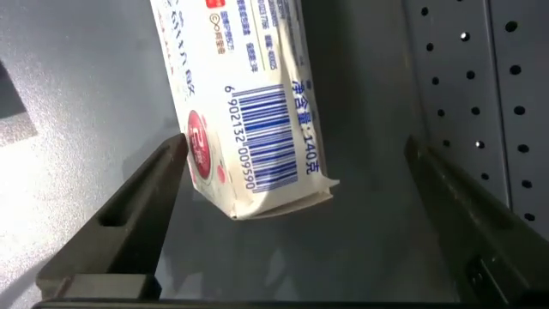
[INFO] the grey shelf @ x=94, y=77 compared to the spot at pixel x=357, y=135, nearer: the grey shelf @ x=94, y=77
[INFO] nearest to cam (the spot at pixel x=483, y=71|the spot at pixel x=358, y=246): the spot at pixel x=483, y=71
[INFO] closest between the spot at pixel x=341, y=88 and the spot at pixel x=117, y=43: the spot at pixel x=117, y=43
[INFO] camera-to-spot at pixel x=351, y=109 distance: 213 mm
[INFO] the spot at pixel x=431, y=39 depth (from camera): 195 mm
